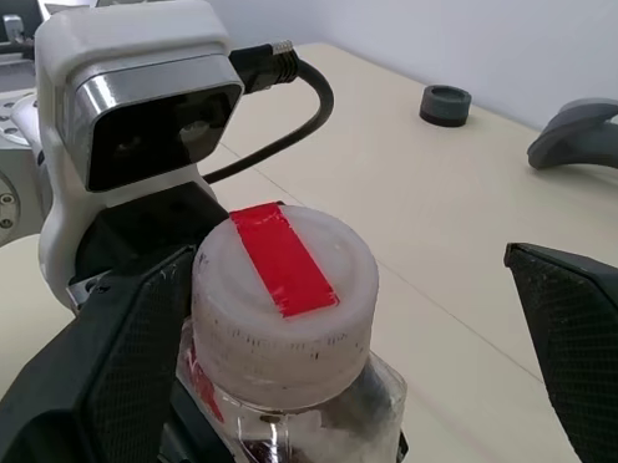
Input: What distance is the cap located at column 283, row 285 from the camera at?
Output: The depth is 9.9 cm.
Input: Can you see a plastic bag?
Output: No.
